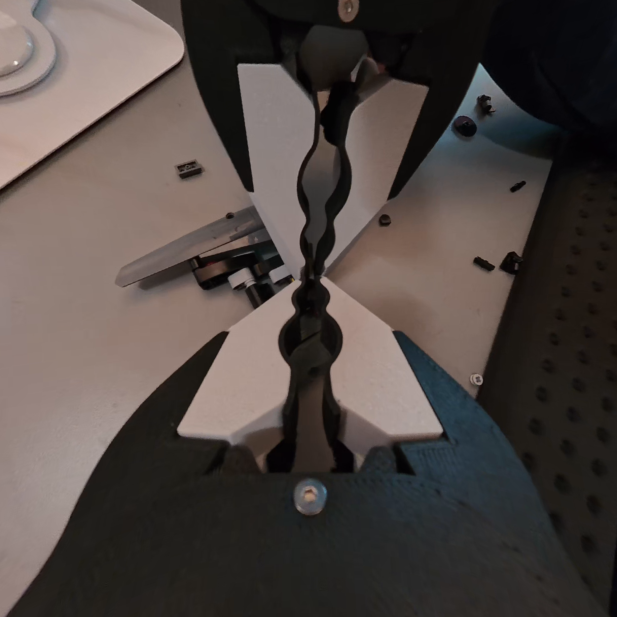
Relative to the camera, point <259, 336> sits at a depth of 9.3 centimetres.
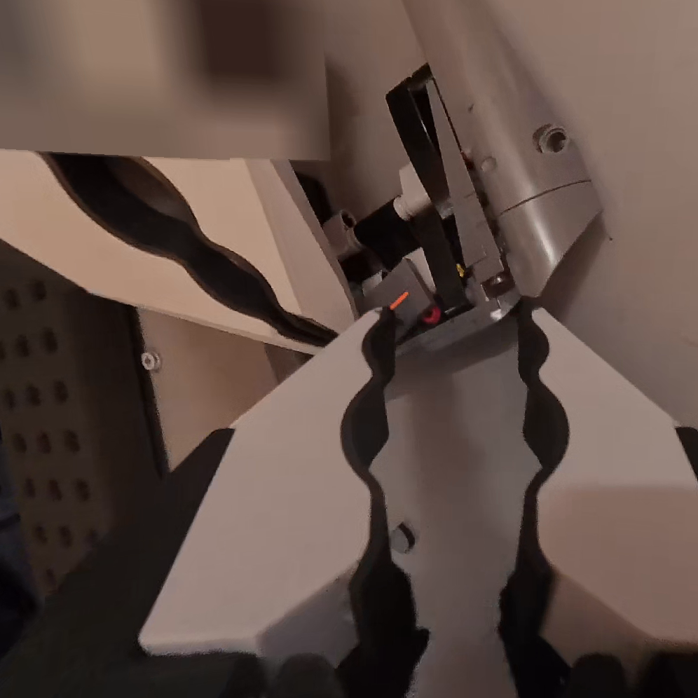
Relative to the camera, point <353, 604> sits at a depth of 7.0 centimetres.
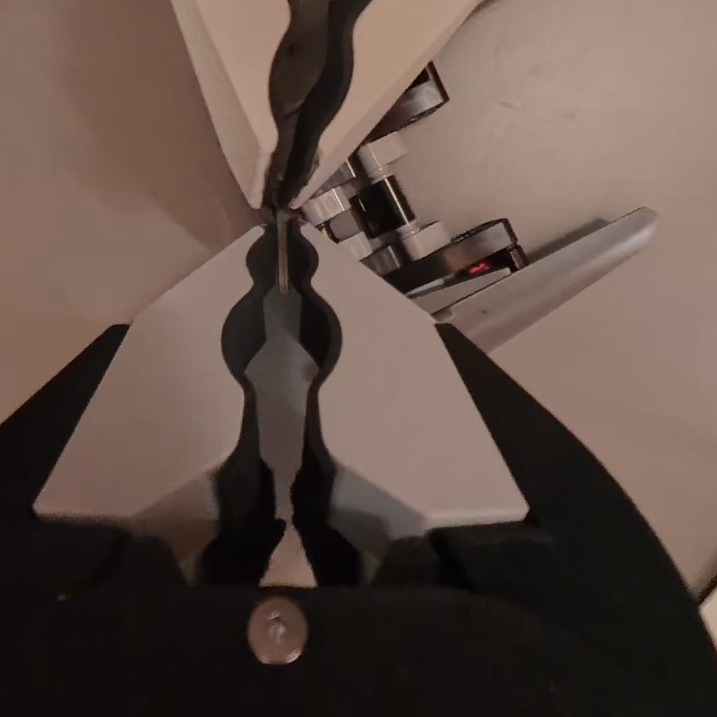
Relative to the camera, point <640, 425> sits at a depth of 19.5 centimetres.
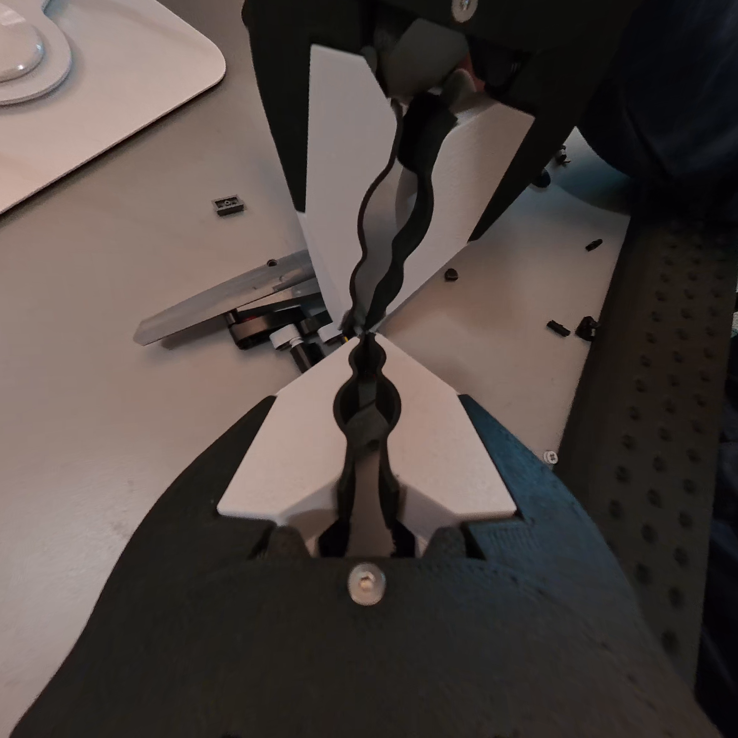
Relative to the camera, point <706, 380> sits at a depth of 22.0 centimetres.
